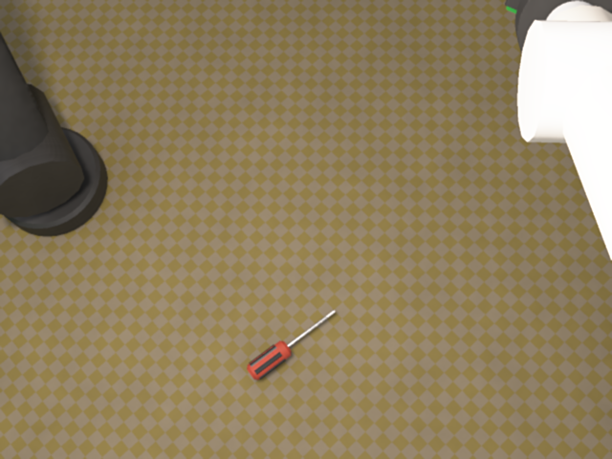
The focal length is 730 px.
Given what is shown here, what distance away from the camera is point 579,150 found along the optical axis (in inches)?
15.80

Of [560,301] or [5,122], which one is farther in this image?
[560,301]

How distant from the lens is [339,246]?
0.785 meters

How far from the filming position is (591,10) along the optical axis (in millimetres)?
485

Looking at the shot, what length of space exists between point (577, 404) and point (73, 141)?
0.599m

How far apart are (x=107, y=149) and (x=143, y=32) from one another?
16.1cm

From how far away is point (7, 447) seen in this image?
2.407ft

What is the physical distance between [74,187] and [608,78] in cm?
53.6

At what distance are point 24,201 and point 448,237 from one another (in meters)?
0.440

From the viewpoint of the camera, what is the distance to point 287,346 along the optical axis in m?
0.735

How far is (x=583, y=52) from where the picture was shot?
417 mm

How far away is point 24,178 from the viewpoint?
2.266 ft

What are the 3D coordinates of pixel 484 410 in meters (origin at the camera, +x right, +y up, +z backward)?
(0.177, -0.180, -0.721)

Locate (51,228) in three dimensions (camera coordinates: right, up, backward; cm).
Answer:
(-27.4, 0.2, -78.0)

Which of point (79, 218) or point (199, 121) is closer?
point (79, 218)

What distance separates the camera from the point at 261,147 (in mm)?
829

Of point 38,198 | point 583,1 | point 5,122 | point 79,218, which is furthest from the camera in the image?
point 79,218
